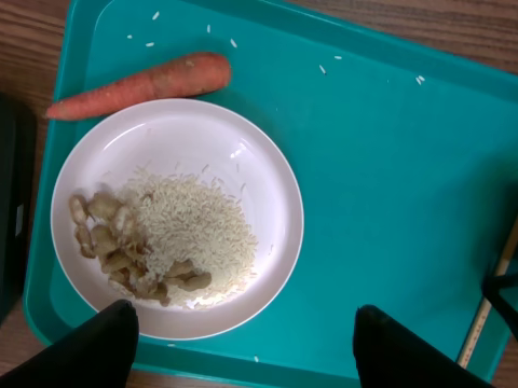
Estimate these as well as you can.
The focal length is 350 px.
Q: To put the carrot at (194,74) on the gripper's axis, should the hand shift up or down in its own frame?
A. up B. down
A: A
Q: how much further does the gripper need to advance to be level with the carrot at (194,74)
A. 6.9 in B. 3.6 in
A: A
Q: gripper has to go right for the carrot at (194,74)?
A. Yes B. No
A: B
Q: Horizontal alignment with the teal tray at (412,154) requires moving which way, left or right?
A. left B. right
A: B
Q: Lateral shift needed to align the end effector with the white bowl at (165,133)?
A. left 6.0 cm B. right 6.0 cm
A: A
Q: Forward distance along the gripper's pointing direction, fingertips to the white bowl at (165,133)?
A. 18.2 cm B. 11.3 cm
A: A
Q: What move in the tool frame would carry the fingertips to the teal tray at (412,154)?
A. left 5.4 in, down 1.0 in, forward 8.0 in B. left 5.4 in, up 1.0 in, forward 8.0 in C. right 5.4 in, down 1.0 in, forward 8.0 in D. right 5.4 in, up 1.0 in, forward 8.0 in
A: C
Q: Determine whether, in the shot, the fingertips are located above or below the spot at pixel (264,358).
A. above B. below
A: A
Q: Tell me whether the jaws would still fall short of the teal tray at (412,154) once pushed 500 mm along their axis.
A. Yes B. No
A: B
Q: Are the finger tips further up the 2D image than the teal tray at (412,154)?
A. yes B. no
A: B
